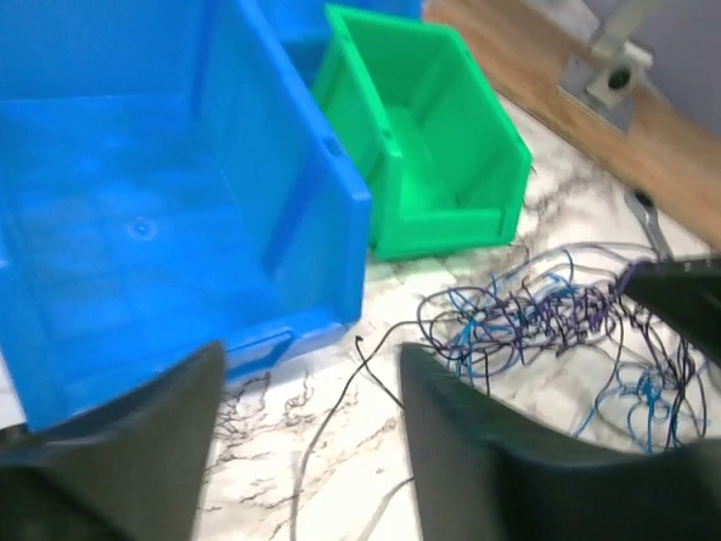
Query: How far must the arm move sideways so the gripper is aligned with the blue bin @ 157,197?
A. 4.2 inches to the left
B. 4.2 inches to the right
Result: A.
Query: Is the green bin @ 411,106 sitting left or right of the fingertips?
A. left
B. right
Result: B.
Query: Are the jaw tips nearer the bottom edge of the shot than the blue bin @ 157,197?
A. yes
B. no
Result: A.
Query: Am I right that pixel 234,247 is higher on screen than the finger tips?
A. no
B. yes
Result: B.
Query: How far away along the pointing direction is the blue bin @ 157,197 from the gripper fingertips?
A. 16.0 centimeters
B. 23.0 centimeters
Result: A.
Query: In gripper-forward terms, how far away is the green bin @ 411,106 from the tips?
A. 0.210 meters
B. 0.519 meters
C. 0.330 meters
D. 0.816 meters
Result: C.
